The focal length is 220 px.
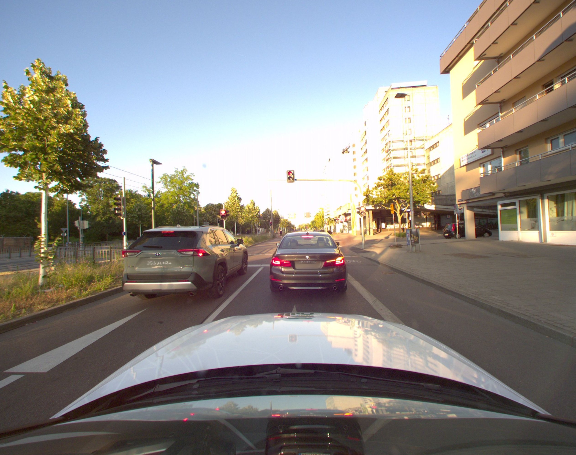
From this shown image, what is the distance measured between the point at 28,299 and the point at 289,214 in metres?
71.1

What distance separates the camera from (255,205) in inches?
1393

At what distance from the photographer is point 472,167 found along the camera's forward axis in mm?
16145

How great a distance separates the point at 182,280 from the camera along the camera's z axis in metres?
4.34

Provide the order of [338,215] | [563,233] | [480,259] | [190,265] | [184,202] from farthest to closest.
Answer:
[184,202]
[338,215]
[563,233]
[480,259]
[190,265]

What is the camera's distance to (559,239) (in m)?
10.9

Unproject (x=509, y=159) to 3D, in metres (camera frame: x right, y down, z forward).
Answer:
(13.39, -4.02, 13.14)

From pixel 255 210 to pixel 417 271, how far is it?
97.2 feet

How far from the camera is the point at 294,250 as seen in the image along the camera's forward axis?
16.1ft

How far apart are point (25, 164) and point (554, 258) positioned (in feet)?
54.1

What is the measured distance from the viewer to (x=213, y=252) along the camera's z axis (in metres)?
4.87

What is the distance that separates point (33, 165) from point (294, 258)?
26.3 ft

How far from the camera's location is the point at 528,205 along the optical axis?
12822 mm

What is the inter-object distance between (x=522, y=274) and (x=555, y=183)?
9.45 m

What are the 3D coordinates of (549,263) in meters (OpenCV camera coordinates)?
(8.06, 1.09, 6.67)

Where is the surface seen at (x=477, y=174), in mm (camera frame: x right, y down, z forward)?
(13642, -3753, 15691)

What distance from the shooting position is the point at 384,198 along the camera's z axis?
32178 millimetres

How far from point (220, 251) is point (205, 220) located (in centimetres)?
7241

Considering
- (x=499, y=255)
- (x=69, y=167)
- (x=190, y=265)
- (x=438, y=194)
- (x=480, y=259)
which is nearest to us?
(x=190, y=265)

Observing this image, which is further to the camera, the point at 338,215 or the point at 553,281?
the point at 338,215

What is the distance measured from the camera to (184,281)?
169 inches

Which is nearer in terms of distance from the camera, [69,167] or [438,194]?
[69,167]

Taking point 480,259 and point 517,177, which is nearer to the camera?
point 480,259
